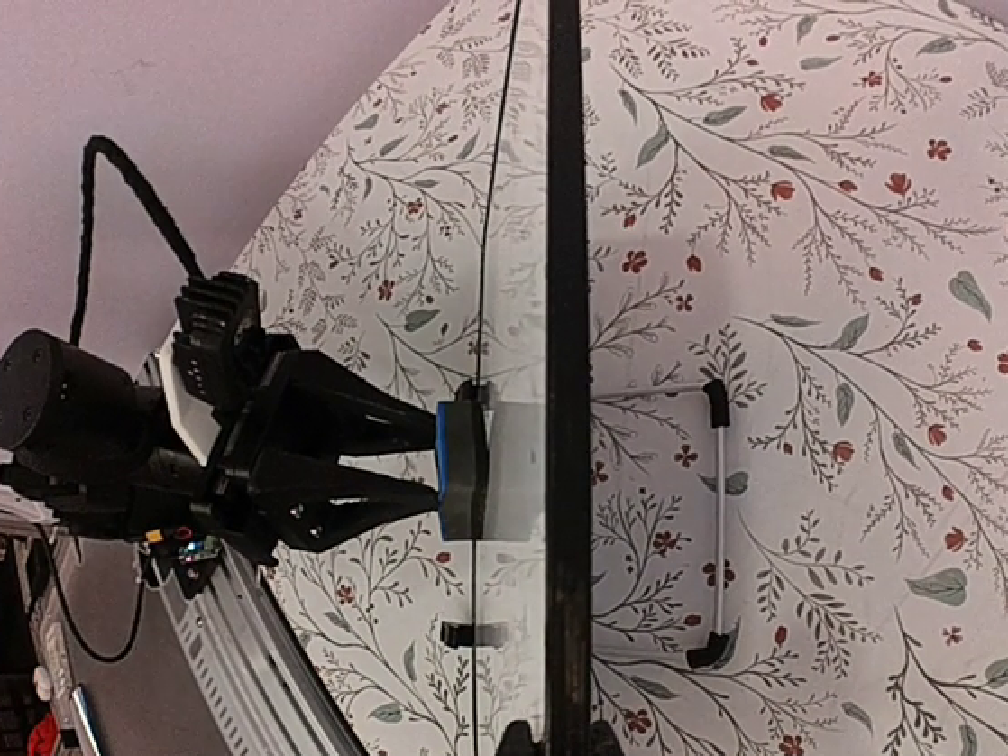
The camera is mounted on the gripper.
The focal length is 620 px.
In the real world, how long is the eraser? Roughly is fine.

62 millimetres

Tell me how wide the eraser is. Roughly is fine.

20 millimetres

Tell me how far into the scene the eraser sits, measured from the camera. Roughly is fine.

250 millimetres

